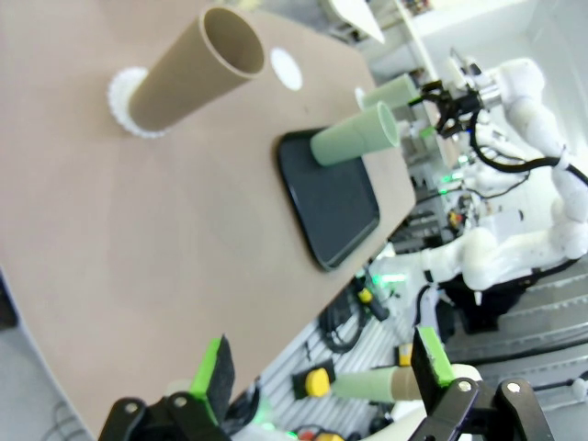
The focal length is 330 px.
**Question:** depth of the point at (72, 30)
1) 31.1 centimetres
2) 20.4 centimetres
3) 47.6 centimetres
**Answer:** 1

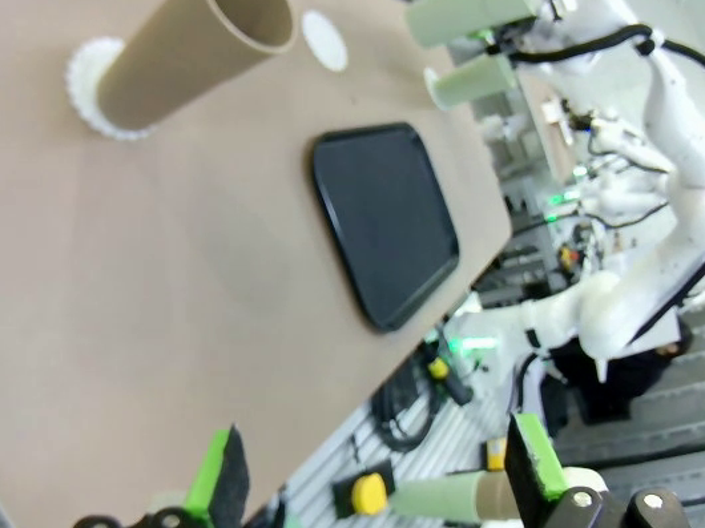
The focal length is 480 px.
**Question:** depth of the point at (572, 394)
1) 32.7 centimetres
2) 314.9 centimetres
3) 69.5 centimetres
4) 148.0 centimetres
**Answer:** 2

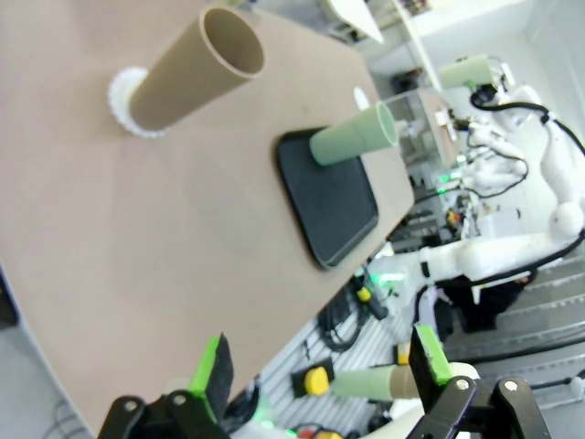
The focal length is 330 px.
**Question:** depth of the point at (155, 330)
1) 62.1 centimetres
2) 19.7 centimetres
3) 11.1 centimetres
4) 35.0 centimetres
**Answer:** 4

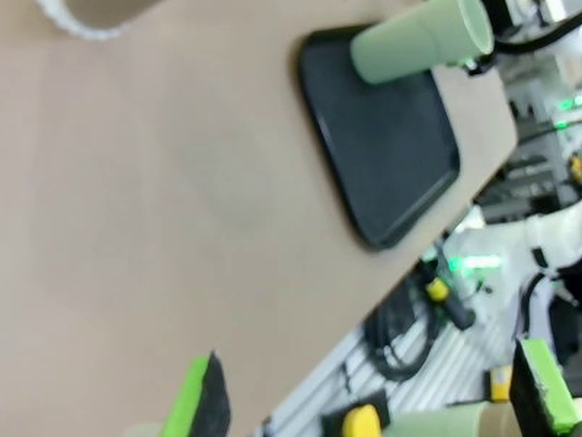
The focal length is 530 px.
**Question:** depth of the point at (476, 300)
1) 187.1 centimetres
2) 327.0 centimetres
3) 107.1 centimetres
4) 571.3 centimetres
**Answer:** 3

